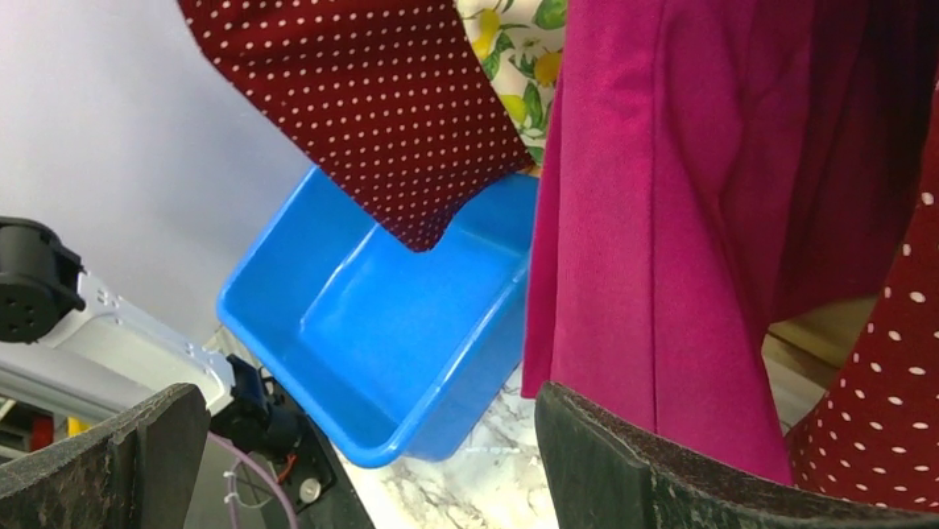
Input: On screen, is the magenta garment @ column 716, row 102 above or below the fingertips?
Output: above
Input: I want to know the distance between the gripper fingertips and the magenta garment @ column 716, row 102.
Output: 0.155 meters
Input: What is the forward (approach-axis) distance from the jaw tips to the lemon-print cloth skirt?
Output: 0.197 meters
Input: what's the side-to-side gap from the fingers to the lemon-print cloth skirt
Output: 0.077 meters to the right
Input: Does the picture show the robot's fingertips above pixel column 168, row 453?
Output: yes
